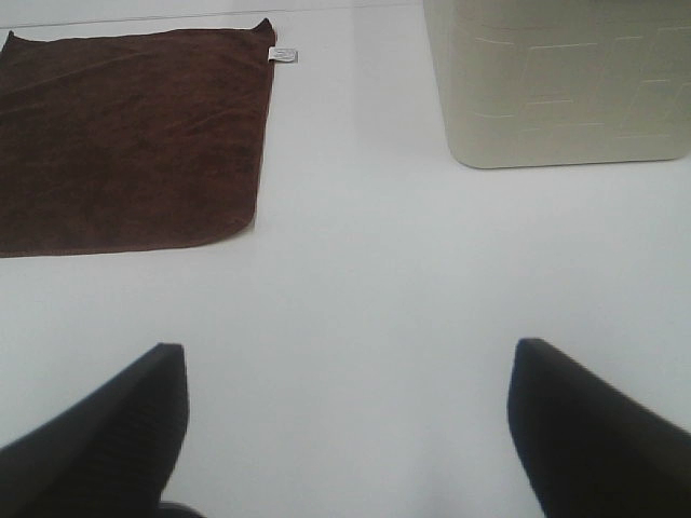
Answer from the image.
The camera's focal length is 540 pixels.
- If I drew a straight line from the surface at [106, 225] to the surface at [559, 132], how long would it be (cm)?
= 39.1
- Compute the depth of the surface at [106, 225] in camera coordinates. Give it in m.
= 0.460
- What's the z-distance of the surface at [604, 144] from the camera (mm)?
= 471
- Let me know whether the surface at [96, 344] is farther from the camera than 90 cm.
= no
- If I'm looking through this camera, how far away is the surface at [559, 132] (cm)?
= 45.8
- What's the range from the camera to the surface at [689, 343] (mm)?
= 376
